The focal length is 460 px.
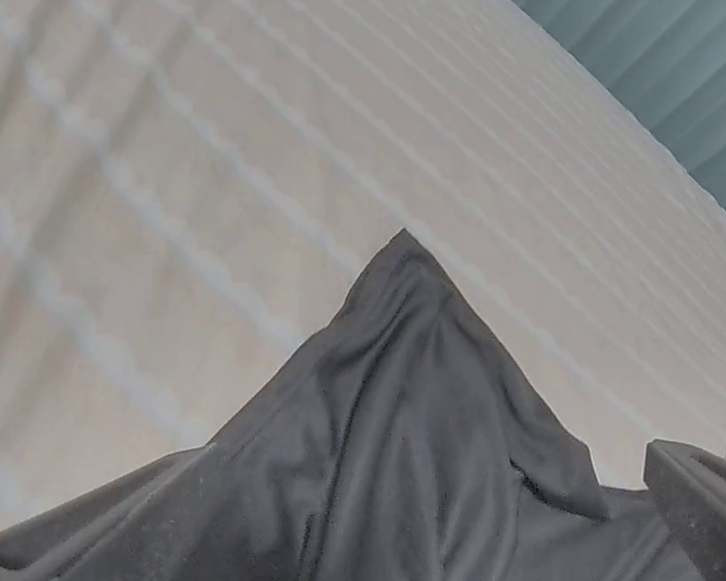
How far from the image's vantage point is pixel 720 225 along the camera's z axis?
0.927 metres

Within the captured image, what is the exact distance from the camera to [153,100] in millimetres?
299

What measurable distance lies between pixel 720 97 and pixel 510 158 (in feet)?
3.924

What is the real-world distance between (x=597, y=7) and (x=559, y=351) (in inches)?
51.42

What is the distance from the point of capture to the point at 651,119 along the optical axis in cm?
126.1

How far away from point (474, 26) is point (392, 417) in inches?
28.75

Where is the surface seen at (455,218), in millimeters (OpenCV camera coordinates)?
(82, -64, 403)

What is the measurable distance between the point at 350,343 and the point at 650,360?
36.8 centimetres

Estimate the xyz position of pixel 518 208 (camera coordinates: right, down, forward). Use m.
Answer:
(0.164, -0.086, 0.464)

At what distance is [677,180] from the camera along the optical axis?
0.910 metres

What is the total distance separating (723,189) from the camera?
127.4cm

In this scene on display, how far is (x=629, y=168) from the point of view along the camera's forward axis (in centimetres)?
75.3

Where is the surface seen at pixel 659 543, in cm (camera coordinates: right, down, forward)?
(23.3, 21.7, 31.0)

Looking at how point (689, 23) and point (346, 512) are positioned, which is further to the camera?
point (689, 23)

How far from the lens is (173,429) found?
0.216 metres

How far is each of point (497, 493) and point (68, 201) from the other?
1.002ft

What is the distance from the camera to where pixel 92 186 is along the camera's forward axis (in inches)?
9.85

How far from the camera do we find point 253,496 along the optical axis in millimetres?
212

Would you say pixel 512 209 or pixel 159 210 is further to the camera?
pixel 512 209

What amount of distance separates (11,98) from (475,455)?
0.370 m

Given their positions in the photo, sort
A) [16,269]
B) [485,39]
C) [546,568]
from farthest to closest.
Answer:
[485,39] → [546,568] → [16,269]

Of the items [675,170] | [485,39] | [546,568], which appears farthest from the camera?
[675,170]
